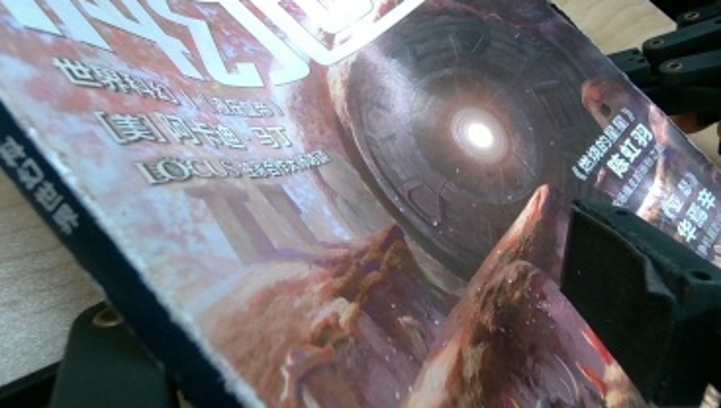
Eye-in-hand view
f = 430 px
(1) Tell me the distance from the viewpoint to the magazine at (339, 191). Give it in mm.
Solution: About 96 millimetres
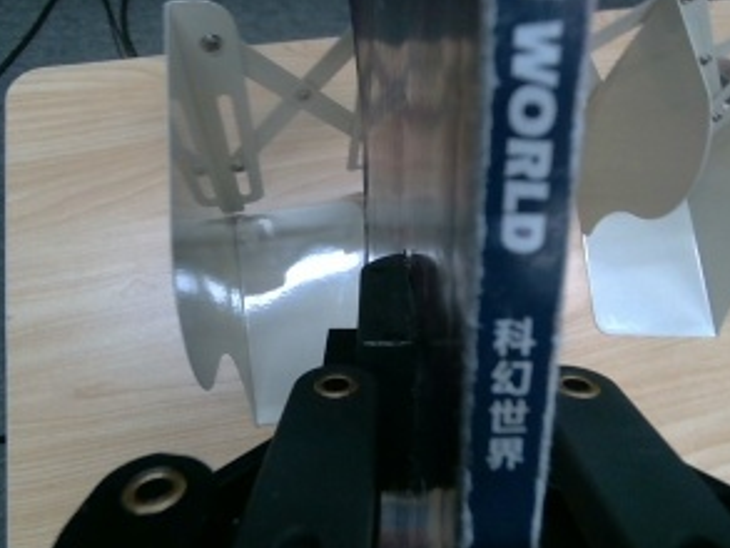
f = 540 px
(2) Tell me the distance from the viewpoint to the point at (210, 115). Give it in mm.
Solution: About 258 millimetres
